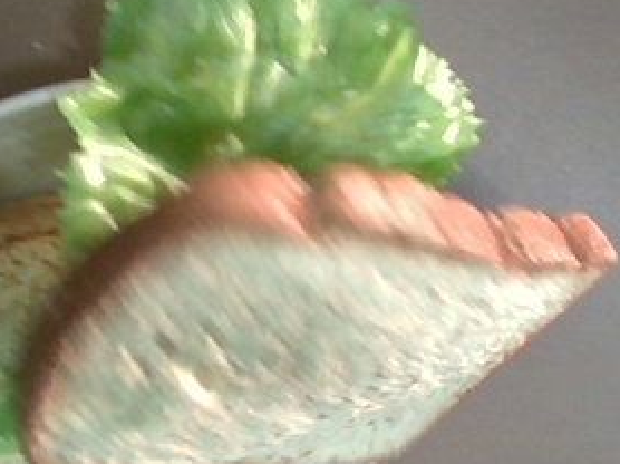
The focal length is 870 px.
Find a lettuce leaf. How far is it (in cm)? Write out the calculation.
Position in the image: (235, 54)
Edge pixels: (65, 116), (421, 46)
Size in pixels = √((421 - 65)² + (116 - 46)²) = 363 px
Real size ≈ 9.5 cm
Distance = focal length · real size / size in pixels = 870 · 9.5 / 363 = 22.8 cm
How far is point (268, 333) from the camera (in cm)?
19.5
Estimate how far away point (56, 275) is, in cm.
23.5
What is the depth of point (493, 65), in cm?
29.2
